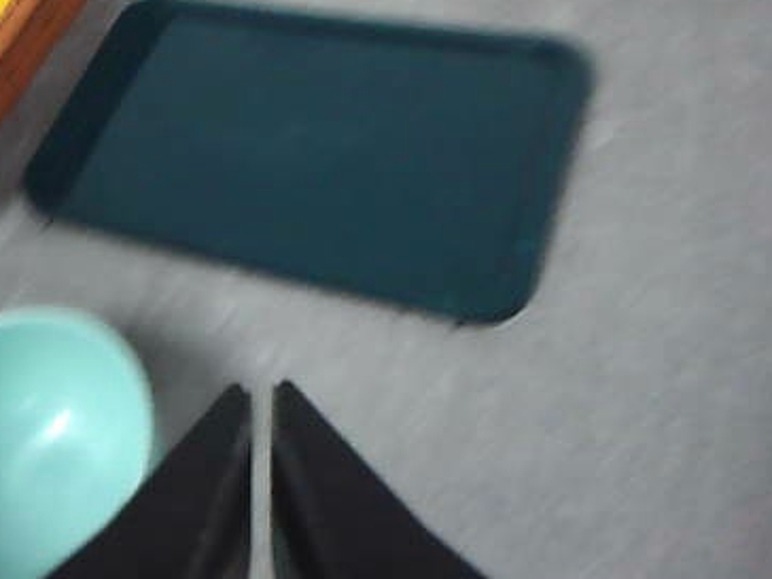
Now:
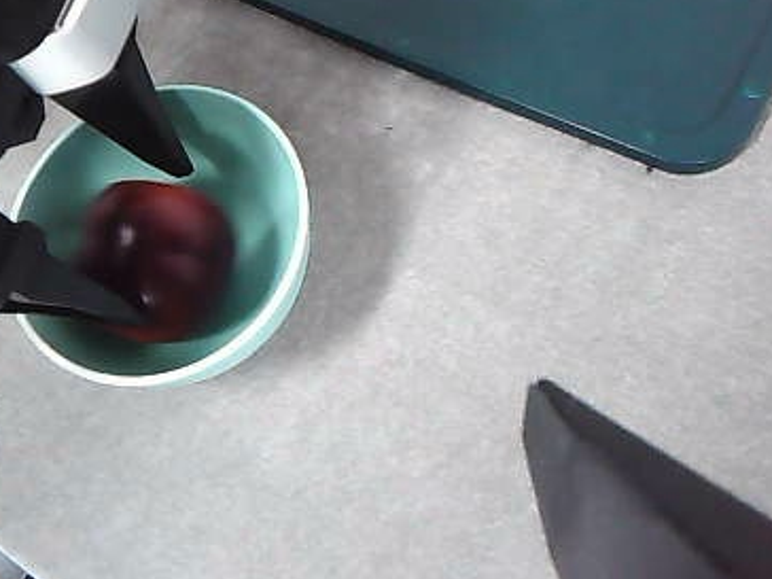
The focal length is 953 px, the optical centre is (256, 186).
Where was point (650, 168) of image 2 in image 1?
[458, 324]
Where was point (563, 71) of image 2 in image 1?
[368, 251]
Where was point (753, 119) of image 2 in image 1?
[532, 270]
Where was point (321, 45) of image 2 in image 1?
[152, 260]
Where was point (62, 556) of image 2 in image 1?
out of view
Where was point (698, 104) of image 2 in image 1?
[486, 263]
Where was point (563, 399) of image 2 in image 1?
on the gripper
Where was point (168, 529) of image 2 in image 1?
out of view
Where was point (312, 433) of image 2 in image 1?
out of view
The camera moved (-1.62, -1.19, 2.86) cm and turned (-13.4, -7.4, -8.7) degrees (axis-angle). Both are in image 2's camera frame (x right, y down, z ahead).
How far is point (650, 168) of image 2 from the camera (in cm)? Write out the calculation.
Match in image 1: (458, 324)
Lens distortion: small
Corrected for the turn = (458, 324) rotated by (13.4, 7.4, 8.7) degrees = (581, 141)
Parallax in x = 581 - 650 = -69 px
Pixels from centre = 581 - 256 = 325 px
Depth = (focal length × move right - pixels from centre × move ahead) / parallax = (953 × (-1.62) - 325 × 2.86) / (-69) = (-1543.86 - 929.5) / (-69) = -2473.36 / (-69) = 35.8 cm
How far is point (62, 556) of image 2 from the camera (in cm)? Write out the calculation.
Match in image 1: out of view, so can't triangulate
Estimated depth ≈ 36.4 cm
